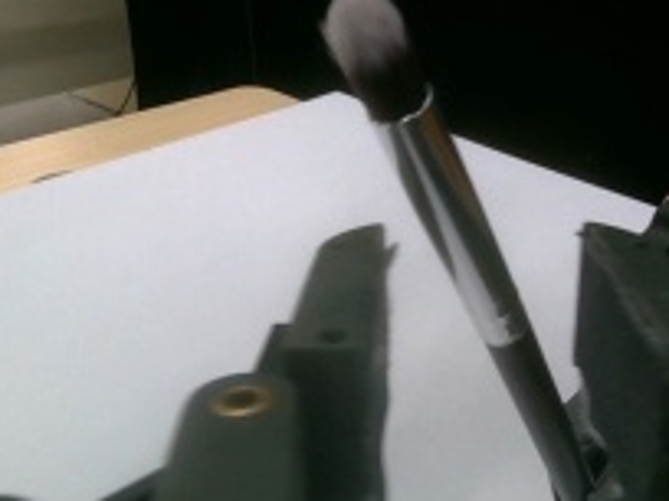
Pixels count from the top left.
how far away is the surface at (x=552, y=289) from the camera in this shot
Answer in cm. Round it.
It's 38 cm away.
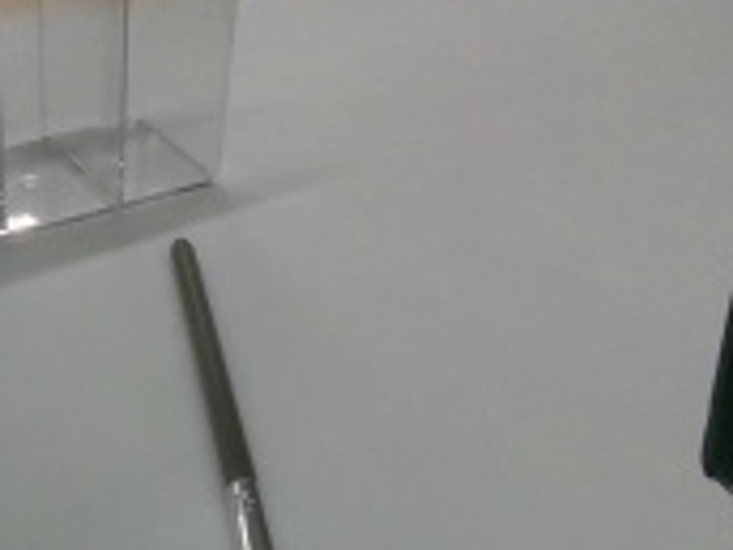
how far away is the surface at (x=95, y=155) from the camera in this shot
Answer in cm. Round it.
It's 28 cm away.
